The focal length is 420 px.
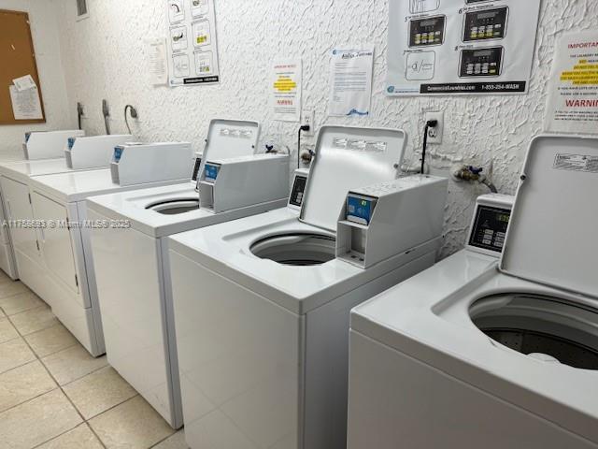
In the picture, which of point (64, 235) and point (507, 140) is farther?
point (64, 235)

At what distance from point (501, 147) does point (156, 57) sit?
2413 millimetres

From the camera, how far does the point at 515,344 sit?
124 cm

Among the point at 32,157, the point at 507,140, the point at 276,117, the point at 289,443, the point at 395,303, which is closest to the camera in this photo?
the point at 395,303

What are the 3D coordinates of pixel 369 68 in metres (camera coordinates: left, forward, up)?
(-0.29, 1.74, 0.64)

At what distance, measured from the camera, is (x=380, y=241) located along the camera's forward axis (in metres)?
1.29

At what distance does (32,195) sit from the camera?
2584 mm

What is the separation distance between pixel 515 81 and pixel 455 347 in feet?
3.19

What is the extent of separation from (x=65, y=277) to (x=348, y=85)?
1.93 m

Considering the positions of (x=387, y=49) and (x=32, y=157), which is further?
(x=32, y=157)

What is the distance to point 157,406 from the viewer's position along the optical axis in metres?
1.97

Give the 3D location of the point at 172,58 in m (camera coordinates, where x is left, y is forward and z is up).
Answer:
(0.84, 2.81, 1.10)

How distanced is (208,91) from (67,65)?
2.40 metres

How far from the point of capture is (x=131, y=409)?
6.76ft

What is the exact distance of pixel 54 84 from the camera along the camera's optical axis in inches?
165

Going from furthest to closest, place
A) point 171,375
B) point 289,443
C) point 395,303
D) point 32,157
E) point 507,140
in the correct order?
1. point 32,157
2. point 171,375
3. point 507,140
4. point 289,443
5. point 395,303

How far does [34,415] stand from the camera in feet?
6.58

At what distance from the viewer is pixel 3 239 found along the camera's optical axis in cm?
341

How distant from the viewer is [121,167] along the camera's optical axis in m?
2.39

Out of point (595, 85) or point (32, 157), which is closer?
point (595, 85)

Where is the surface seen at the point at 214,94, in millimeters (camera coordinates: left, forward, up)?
(513, 2564, 791)

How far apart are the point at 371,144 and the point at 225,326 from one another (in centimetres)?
89

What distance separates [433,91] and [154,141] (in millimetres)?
2283
